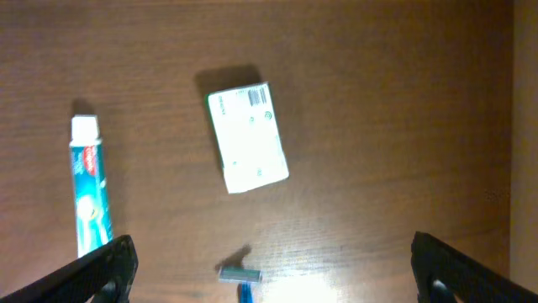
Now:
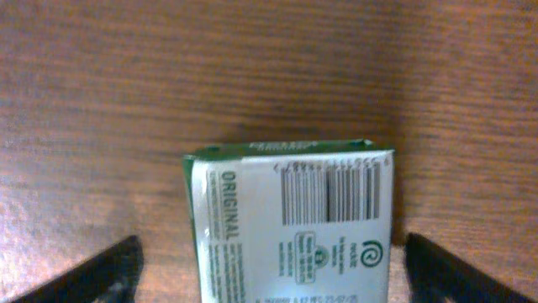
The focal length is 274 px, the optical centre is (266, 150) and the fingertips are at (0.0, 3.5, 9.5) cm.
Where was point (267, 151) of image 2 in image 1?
[230, 89]
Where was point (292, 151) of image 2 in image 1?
[238, 89]
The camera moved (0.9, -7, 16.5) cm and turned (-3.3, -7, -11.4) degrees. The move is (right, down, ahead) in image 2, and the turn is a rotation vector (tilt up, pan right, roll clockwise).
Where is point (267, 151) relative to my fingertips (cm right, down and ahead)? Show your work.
In image 1: (230, 89)
Lens distortion: small
Without the rotation = (230, 89) rotated by (3.3, 7, 11.4) degrees = (278, 70)
Parallax in y = 70 − 151 = -81 px
Pixels from centre = 70 − 150 = -80 px
Depth = (focal length × move down − pixels from centre × move ahead) ÷ parallax = (274 × (-7) − (-80) × 16.5) ÷ (-81) = (-1918 − (-1320)) ÷ (-81) = -598 ÷ (-81) = 7.4 cm
Right of the camera = (x − centre x) × depth ÷ focal length = (267 − 266) × 7.4 ÷ 274 = 0.0 cm
Down from the camera = (y − centre y) × depth ÷ focal length = (151 − 150) × 7.4 ÷ 274 = 0.0 cm
Offset = (right, down, depth) − fingertips = (0.0, 0.0, 7.4) − (0.0, 3.5, 9.5) = (0.0, -3.5, -2.1) cm
If I closed now, would that point be between the fingertips? no
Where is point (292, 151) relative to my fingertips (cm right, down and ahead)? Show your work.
In image 1: (238, 89)
Lens distortion: small
Without the rotation = (238, 89) rotated by (3.3, 7, 11.4) degrees = (286, 71)
Parallax in y = 71 − 151 = -80 px
Pixels from centre = 71 − 150 = -79 px
Depth = (focal length × move down − pixels from centre × move ahead) ÷ parallax = (274 × (-7) − (-79) × 16.5) ÷ (-80) = (-1918 − (-1303.5)) ÷ (-80) = -614.5 ÷ (-80) = 7.7 cm
Right of the camera = (x − centre x) × depth ÷ focal length = (292 − 266) × 7.7 ÷ 274 = 0.7 cm
Down from the camera = (y − centre y) × depth ÷ focal length = (151 − 150) × 7.7 ÷ 274 = 0.0 cm
Offset = (right, down, depth) − fingertips = (0.7, 0.0, 7.7) − (0.0, 3.5, 9.5) = (0.7, -3.5, -1.8) cm
If I closed now, would that point be between the fingertips? no
